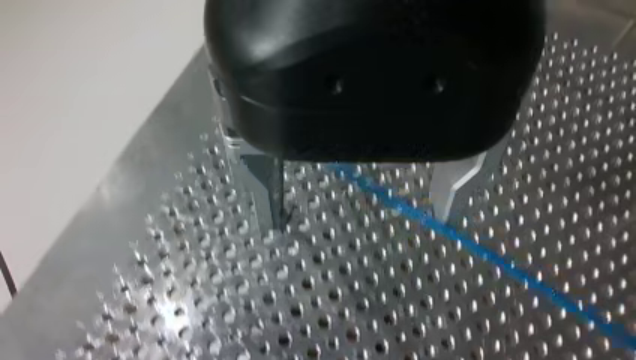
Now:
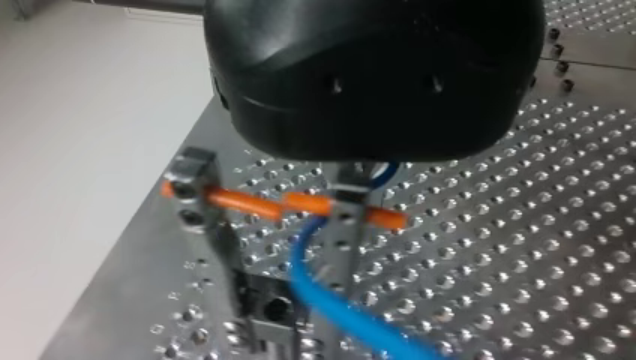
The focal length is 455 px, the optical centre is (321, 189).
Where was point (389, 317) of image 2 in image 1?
hidden
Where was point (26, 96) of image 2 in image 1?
out of view
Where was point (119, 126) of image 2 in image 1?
out of view
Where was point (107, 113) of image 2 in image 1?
out of view
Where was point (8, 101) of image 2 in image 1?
out of view
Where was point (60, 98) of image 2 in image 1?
out of view
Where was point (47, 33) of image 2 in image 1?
out of view
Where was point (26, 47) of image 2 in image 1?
out of view
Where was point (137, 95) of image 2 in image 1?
out of view
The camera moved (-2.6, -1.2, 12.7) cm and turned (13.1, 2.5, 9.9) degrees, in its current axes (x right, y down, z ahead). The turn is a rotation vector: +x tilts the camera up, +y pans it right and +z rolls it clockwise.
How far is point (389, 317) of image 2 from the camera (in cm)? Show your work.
Match in image 1: hidden, so can't triangulate
Estimated depth ≈ 23.9 cm
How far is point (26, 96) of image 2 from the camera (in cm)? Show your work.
Match in image 1: out of view, so can't triangulate
Estimated depth ≈ 153.1 cm
